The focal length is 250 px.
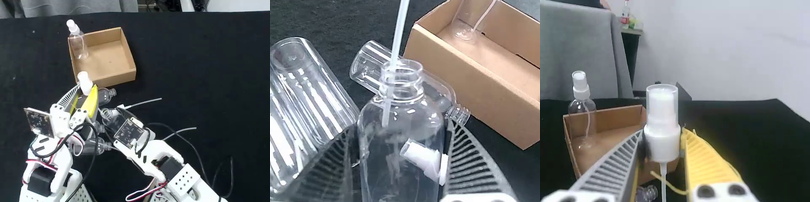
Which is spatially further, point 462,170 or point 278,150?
point 278,150

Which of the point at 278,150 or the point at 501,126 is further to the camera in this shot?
the point at 501,126

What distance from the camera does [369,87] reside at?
231 millimetres

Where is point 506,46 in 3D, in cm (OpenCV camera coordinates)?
(14.8, -7.9, 35.9)

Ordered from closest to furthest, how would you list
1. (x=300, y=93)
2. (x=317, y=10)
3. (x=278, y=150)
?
1. (x=278, y=150)
2. (x=300, y=93)
3. (x=317, y=10)

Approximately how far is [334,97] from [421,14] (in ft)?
0.605

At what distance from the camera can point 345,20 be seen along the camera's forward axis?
27.6 cm

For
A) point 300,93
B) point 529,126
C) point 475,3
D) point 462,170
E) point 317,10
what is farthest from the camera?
point 475,3

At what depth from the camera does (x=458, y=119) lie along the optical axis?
22.0 cm

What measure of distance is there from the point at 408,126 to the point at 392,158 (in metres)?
0.018

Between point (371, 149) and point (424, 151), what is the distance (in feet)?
0.087

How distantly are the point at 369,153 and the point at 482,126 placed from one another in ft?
0.503

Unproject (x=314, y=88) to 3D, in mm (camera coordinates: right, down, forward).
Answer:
(-73, -10, 199)

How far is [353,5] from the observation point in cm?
29.5

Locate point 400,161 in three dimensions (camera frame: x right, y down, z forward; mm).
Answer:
(-2, 30, 123)

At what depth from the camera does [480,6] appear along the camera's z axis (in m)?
0.322

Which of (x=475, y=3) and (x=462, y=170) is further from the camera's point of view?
(x=475, y=3)

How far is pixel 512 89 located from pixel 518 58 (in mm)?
166

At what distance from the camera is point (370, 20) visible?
28.7cm

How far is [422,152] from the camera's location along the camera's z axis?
4.74 inches

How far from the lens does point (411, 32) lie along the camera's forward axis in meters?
0.235

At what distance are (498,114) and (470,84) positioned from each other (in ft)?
0.126

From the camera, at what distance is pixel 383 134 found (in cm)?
12.1
